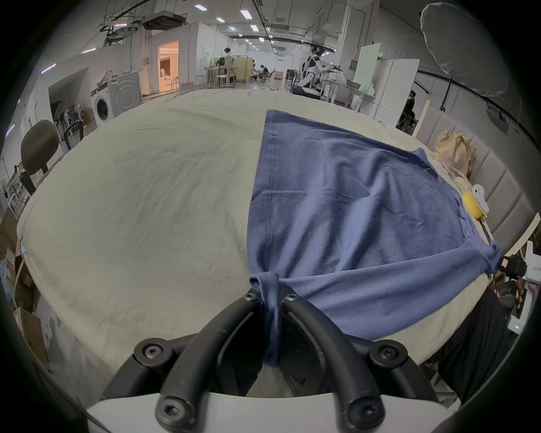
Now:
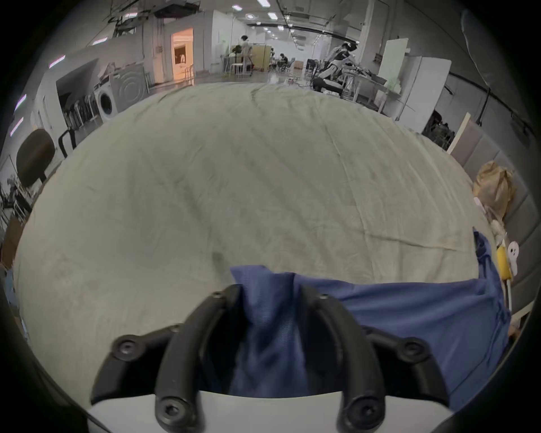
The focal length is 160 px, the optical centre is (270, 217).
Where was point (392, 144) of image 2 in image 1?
[348, 121]
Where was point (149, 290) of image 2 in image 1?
[228, 142]
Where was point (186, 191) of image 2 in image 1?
[237, 122]
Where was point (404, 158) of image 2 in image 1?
[355, 126]
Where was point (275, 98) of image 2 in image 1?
[267, 97]
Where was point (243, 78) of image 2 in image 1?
[228, 88]
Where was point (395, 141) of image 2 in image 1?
[352, 120]
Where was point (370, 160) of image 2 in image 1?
[328, 123]
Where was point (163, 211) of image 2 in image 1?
[227, 126]
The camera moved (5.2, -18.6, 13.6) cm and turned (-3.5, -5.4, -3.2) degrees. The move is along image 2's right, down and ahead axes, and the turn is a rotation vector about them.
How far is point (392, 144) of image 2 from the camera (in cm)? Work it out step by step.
Same point in image 1: (348, 121)
Lens distortion: too large to triangulate
Estimated depth ≈ 29.3 cm
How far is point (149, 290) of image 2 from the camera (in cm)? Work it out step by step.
Same point in image 1: (228, 142)
Lens distortion: too large to triangulate
Estimated depth ≈ 8.8 cm
